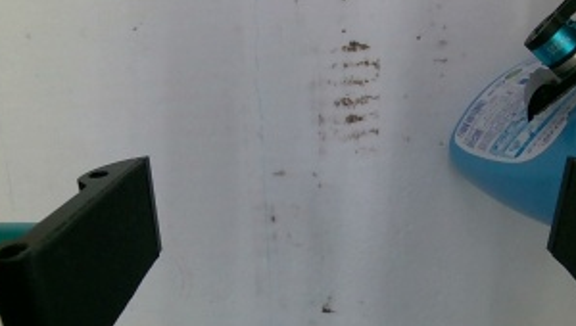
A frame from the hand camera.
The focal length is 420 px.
Query: how about the stained white sheet located at column 342, row 125, is it farther than 470 millimetres from the camera
[A] No [B] Yes
Result: [A]
Query: What depth does the camera see the surface at column 480, row 94 at?
[A] 506 millimetres [B] 249 millimetres [C] 122 millimetres
Result: [B]
Query: Range to the surface at column 24, row 165?
[A] 298 millimetres [B] 192 millimetres
Result: [A]
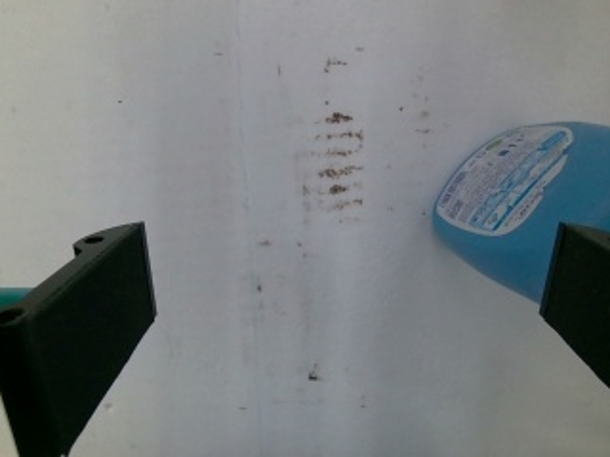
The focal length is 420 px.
Query: how about the bottle located at column 563, row 185, is it farther than 90 millimetres from the camera
[A] No [B] Yes
Result: [B]
Query: What depth does the camera see the surface at column 2, row 73 at?
[A] 134 millimetres [B] 268 millimetres [C] 190 millimetres [D] 95 millimetres
Result: [B]
Query: Range to the surface at column 410, row 48?
[A] 255 millimetres [B] 136 millimetres [C] 479 millimetres [D] 899 millimetres
Result: [A]
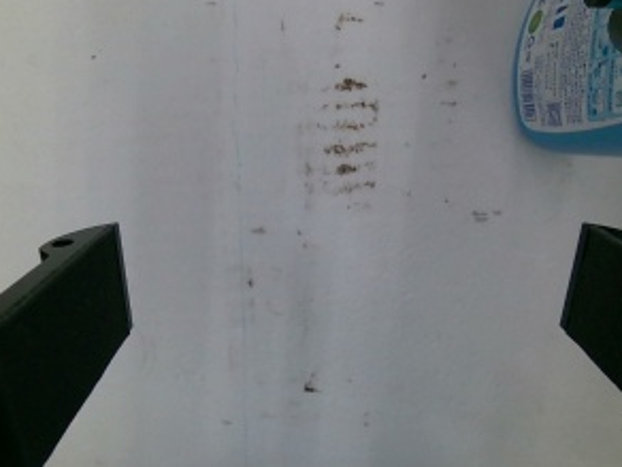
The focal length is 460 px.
Query: how about the surface at column 277, row 122, is it farther than 110 millimetres from the camera
[A] No [B] Yes
Result: [B]
Query: What depth does the camera see the surface at column 220, row 20 at?
[A] 1185 millimetres [B] 245 millimetres [C] 539 millimetres
Result: [B]
Query: Range to the surface at column 433, row 235?
[A] 390 millimetres [B] 266 millimetres
Result: [B]
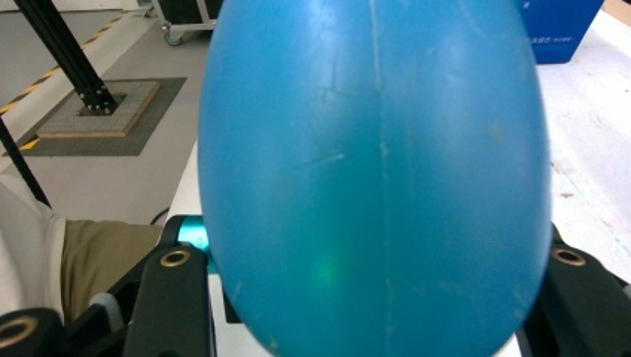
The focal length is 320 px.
Query: how about the surface at column 158, row 188, is it farther than 530 millimetres from the camera
[A] Yes [B] No
Result: [A]
Query: What depth does the camera see the bottle located at column 372, row 170 at?
[A] 91 millimetres [B] 52 millimetres
Result: [B]
Query: Range to the surface at column 165, row 246?
[A] 40 millimetres [B] 18 millimetres [C] 87 millimetres
Result: [C]
